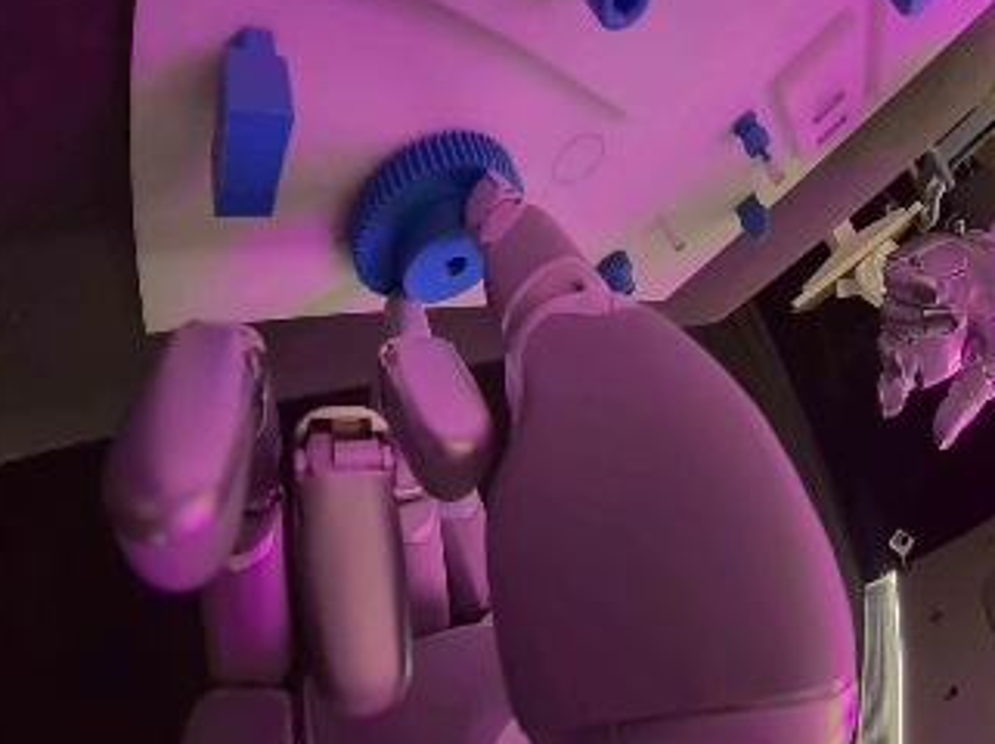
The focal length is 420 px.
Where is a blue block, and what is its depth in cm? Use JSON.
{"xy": [255, 113], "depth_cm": 5.6}
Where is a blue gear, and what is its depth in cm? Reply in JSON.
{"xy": [404, 230], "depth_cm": 11.9}
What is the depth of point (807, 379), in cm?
225.0
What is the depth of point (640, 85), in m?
0.117
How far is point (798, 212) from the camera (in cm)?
36.5
